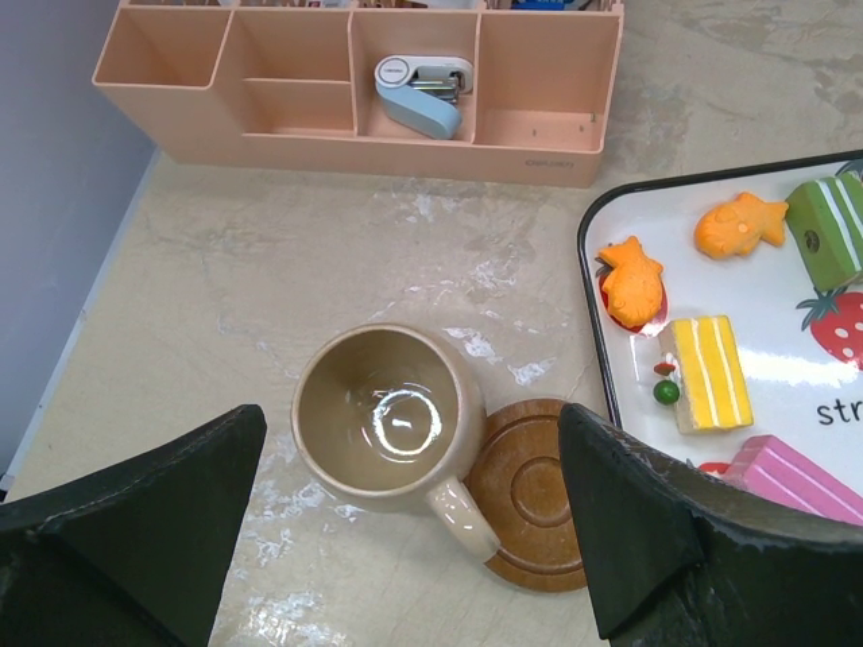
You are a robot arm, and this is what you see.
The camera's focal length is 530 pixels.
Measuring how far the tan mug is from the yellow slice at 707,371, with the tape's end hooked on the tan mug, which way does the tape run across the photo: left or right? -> right
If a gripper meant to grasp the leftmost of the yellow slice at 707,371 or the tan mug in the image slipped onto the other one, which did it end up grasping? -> the yellow slice
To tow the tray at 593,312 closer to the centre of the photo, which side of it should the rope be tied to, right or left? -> left
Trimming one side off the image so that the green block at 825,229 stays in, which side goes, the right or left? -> left
